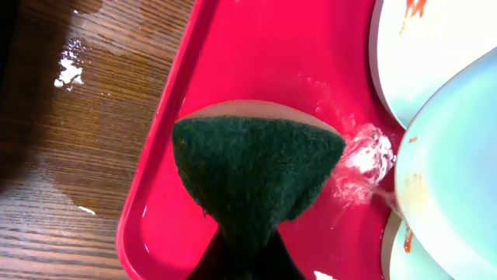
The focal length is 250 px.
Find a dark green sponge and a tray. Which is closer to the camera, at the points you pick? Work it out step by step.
Dark green sponge: at (256, 162), depth ≈ 6.9 cm
Tray: at (276, 50), depth ≈ 17.8 cm
Comparison: 6.9 < 17.8
Closer: dark green sponge
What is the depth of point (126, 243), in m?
0.159
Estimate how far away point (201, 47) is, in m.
0.162
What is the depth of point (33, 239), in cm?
15.4
